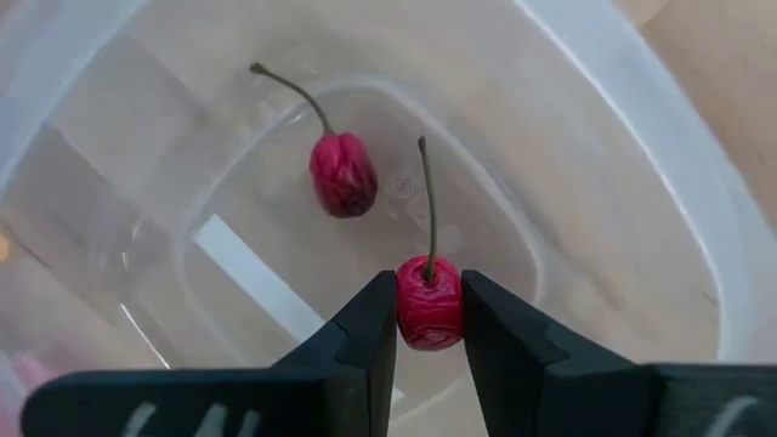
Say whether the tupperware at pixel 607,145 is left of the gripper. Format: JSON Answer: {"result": false}
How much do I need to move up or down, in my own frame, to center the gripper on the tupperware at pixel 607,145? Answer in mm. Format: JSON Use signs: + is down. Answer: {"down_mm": -35}
